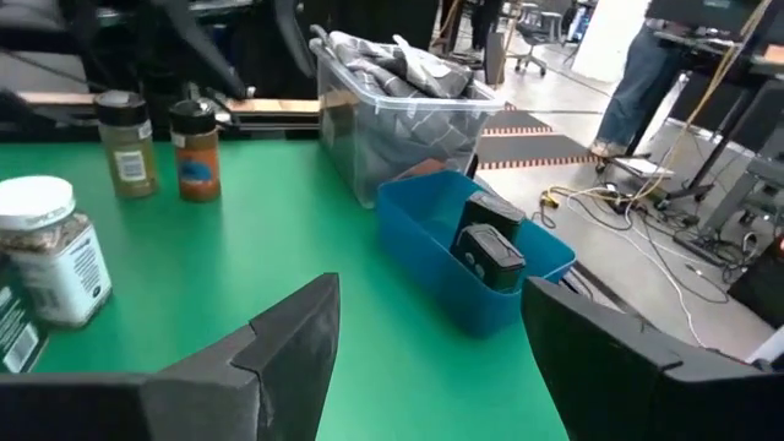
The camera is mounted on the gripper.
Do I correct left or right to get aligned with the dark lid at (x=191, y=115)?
left
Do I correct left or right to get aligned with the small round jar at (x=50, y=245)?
left
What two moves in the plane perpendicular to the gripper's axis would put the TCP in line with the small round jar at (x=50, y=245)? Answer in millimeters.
left: 236 millimetres, then down: 48 millimetres
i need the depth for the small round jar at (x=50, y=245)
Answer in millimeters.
about 255 millimetres
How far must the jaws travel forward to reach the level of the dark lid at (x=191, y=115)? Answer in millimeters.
about 317 millimetres
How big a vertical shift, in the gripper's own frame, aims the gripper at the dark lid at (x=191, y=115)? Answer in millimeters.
up: 17 millimetres
